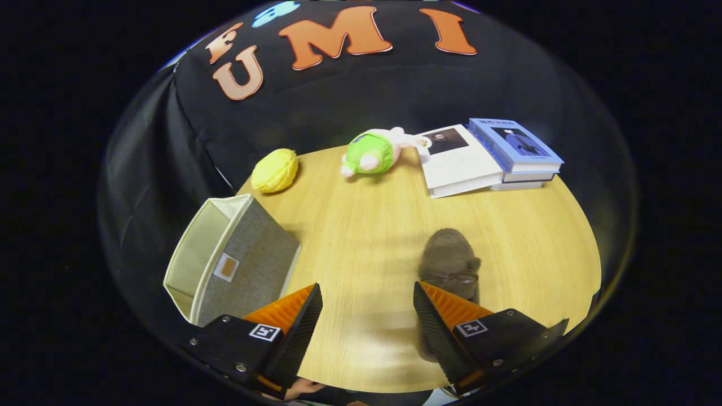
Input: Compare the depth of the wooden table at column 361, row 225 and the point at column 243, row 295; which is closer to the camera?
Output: the point at column 243, row 295
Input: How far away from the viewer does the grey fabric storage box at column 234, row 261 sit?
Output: ~219 millimetres
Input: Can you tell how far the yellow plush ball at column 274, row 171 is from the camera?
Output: ~486 millimetres
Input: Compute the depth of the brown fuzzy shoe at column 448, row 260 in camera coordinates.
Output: ~214 millimetres
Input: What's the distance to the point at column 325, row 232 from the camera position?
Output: ~392 millimetres
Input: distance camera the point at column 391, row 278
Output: ~285 millimetres
